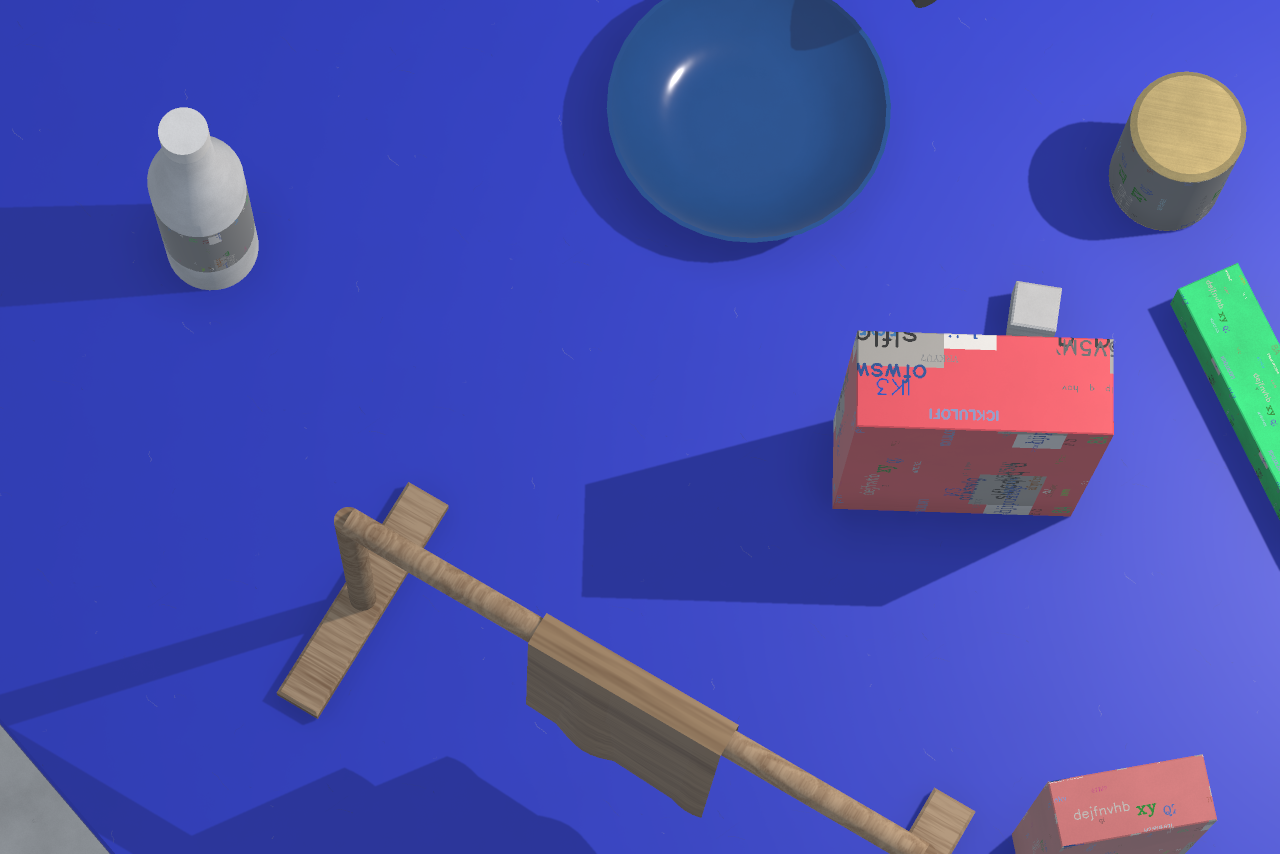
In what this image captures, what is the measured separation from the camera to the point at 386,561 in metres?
2.63

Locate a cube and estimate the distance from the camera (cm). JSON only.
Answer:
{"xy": [1033, 310], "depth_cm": 266.6}

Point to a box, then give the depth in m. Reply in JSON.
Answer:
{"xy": [971, 422], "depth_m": 2.461}

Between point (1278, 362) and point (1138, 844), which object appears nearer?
point (1138, 844)

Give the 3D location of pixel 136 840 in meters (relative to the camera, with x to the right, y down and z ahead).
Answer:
(-0.316, 0.260, 2.594)

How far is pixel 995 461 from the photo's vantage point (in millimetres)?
2531

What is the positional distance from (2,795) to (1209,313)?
1292 millimetres

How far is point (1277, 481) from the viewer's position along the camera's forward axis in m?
2.63

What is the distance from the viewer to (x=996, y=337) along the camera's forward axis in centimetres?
247.5

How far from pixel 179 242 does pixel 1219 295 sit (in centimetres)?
66.7

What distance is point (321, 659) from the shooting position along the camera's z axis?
8.578 ft

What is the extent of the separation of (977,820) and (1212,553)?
233mm

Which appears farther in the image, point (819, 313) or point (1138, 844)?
point (819, 313)

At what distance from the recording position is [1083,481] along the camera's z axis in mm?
2572

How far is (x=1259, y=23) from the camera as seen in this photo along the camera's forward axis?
275.2 centimetres

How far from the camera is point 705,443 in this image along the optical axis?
8.757 ft

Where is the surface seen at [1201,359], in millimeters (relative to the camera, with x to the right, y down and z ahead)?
(364, -44, 2683)

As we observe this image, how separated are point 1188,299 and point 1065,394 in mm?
229

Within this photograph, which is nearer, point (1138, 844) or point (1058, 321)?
point (1138, 844)
